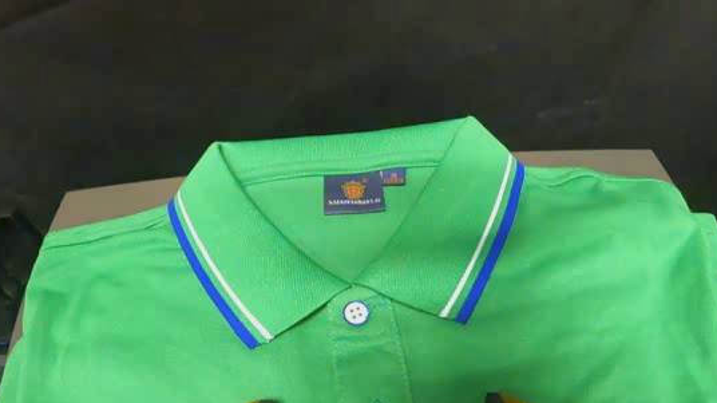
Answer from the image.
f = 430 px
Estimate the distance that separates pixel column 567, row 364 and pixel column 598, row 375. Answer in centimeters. About 1.4 cm
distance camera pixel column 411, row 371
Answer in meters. About 0.140 m
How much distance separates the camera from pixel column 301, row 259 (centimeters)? About 17.4 cm
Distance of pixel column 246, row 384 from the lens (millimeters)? About 142 mm
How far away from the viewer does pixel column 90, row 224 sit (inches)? About 8.4 in
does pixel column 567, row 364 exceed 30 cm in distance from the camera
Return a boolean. False
